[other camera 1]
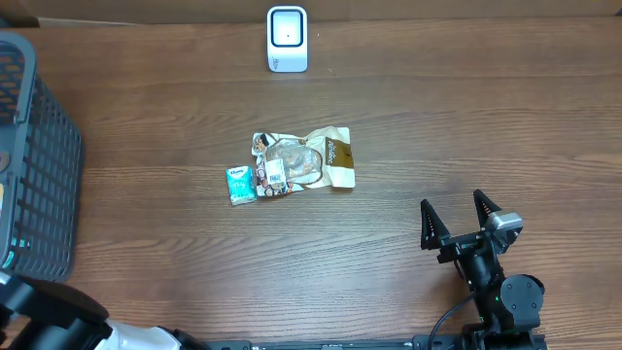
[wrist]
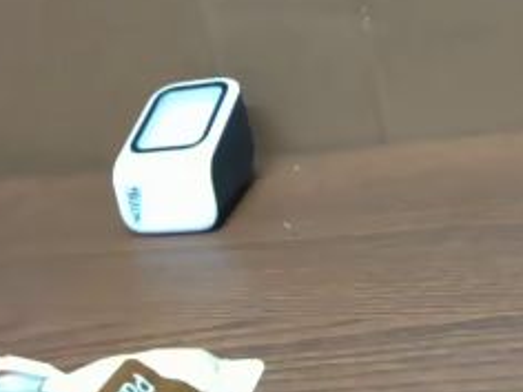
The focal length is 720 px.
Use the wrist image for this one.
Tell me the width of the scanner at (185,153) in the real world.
11.1 centimeters.
